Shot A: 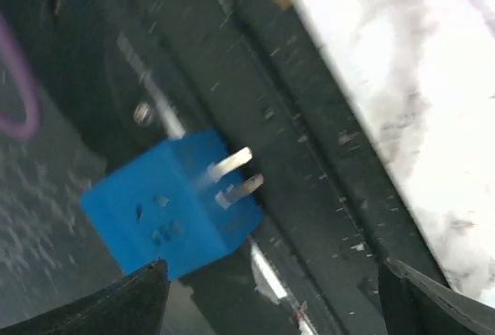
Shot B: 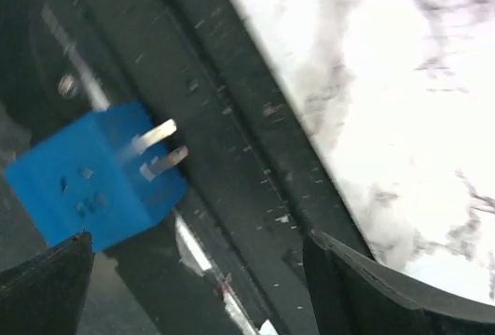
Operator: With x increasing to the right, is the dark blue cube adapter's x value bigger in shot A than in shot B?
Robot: yes
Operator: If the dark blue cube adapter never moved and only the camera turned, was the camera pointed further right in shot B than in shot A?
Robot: yes
